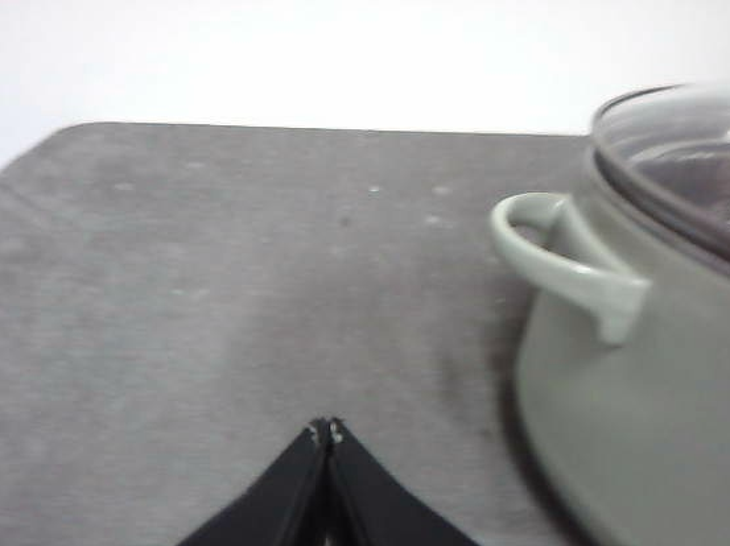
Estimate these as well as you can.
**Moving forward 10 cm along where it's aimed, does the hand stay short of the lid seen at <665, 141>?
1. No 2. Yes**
2

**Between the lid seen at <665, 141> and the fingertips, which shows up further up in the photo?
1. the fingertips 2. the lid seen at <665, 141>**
2

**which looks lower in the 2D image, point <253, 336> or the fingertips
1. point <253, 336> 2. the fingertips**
2

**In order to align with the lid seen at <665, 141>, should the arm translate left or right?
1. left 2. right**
2

